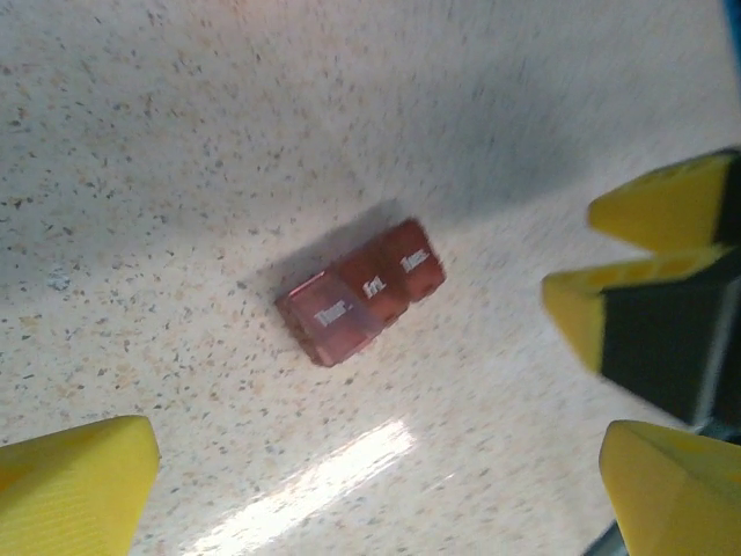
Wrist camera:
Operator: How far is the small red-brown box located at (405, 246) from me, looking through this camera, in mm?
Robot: Around 232 mm
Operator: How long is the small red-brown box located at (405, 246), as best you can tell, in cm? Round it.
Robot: Around 4 cm
